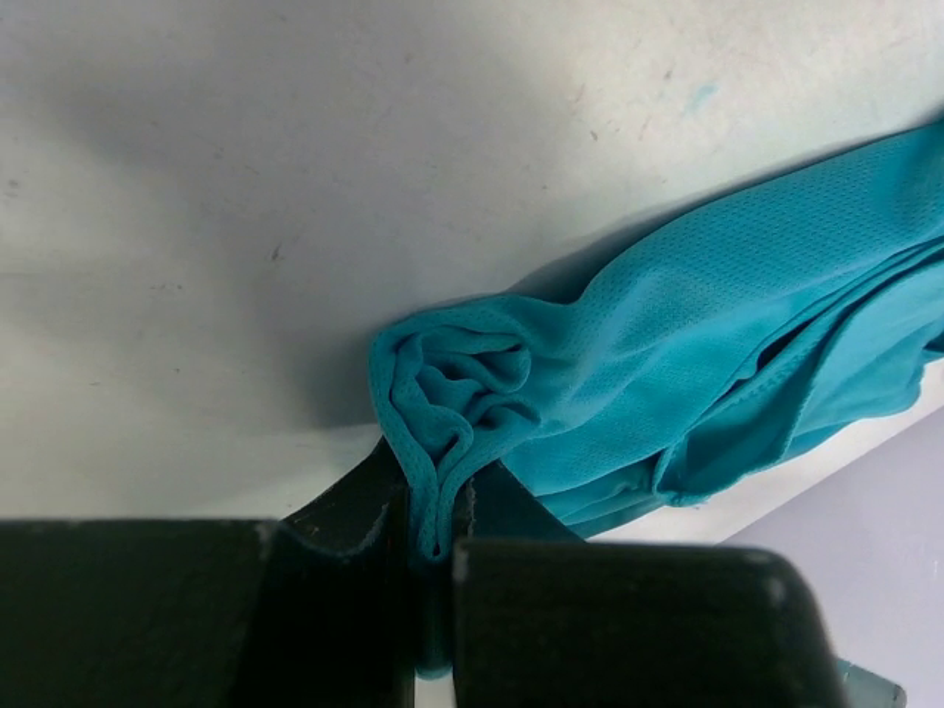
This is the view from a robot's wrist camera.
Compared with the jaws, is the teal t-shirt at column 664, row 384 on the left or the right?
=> right
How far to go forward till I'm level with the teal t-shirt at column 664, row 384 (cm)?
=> 2.1 cm
